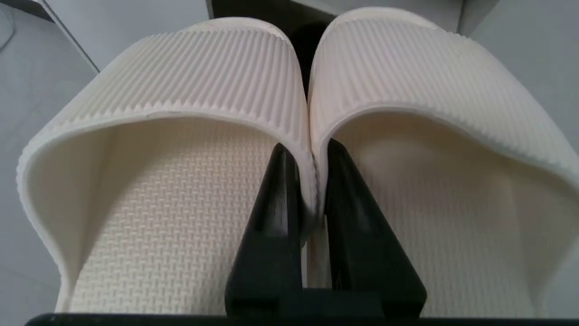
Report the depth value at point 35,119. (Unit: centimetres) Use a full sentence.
Point 35,119 appears at a camera distance of 78.4 cm.
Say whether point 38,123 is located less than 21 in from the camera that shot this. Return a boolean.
false
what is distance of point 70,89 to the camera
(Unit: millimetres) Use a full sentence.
Point 70,89 lies at roughly 808 mm from the camera.
